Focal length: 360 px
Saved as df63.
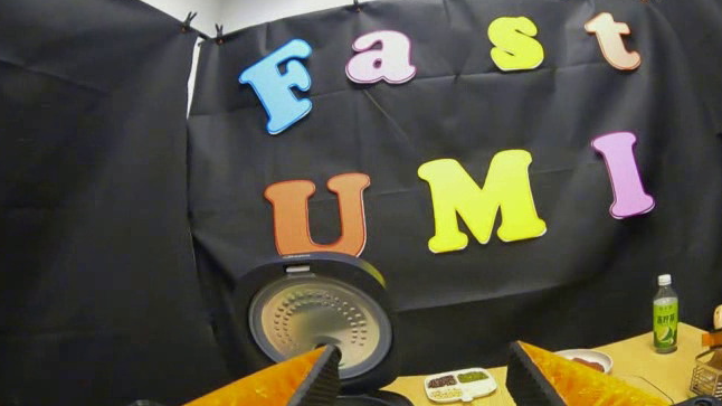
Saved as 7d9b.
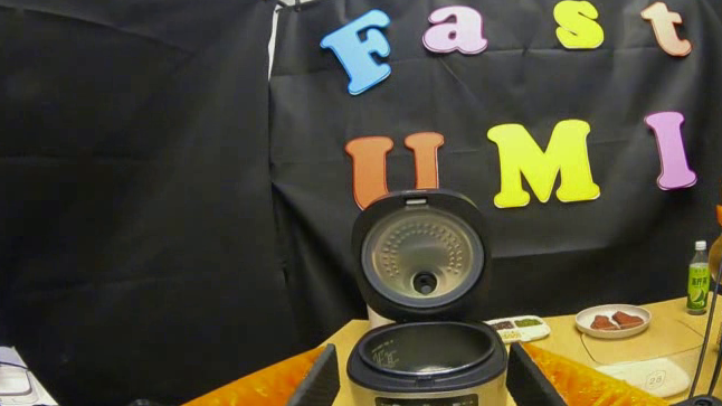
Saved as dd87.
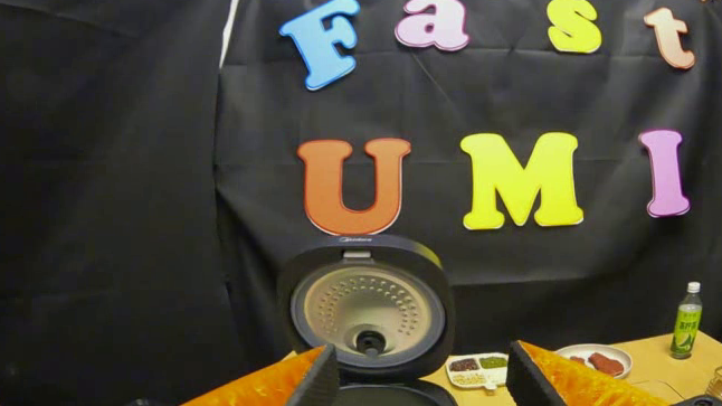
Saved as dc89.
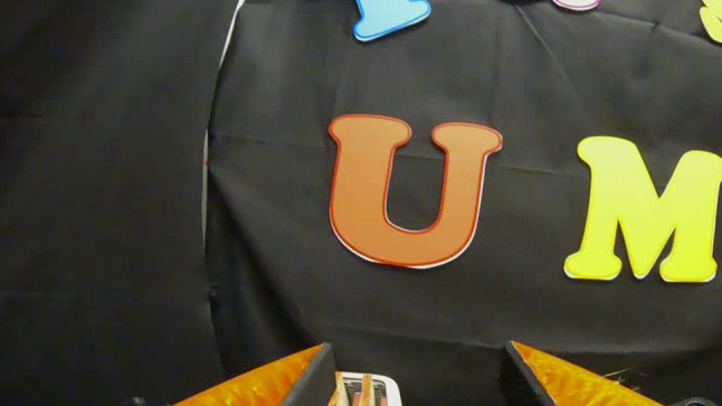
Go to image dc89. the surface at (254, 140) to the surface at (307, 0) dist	35.9 cm
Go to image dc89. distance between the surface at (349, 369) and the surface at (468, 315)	26.0 cm
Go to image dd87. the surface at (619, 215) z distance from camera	75.7 cm
